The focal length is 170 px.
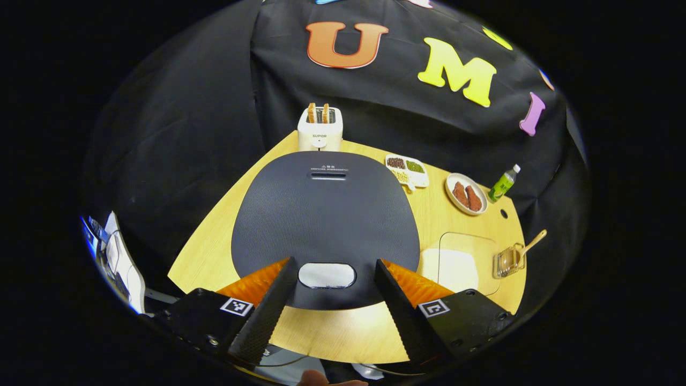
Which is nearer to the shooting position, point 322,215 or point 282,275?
point 282,275

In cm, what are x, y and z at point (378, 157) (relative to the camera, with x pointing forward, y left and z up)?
(58.8, -13.0, 15.6)

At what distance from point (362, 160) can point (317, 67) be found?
1.921 ft

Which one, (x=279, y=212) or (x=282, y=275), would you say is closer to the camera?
(x=282, y=275)

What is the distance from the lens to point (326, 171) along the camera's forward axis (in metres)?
0.221

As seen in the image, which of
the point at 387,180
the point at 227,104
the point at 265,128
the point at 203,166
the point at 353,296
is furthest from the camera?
the point at 265,128

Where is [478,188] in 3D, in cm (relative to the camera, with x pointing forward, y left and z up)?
(49.7, -52.3, 3.0)

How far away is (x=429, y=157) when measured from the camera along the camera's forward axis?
2.275 ft

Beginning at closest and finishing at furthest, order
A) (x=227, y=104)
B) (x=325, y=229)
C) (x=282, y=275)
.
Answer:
(x=282, y=275) → (x=325, y=229) → (x=227, y=104)

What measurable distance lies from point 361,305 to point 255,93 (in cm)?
89.3

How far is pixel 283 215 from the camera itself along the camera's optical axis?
0.178 meters

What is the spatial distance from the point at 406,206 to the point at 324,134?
0.929 ft

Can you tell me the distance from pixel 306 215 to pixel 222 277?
28.3cm

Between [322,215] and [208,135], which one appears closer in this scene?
[322,215]

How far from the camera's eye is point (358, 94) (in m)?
0.556

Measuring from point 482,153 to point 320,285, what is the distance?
2.808 ft

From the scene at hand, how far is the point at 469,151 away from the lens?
0.595 meters

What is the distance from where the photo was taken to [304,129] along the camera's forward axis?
380 mm

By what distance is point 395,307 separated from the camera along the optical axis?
0.088 metres

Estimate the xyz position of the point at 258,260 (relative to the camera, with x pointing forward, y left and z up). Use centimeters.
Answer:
(14.5, 8.4, -7.4)

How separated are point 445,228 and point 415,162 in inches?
11.96

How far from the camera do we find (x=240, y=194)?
40.7 cm

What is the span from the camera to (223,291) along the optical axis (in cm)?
7.6
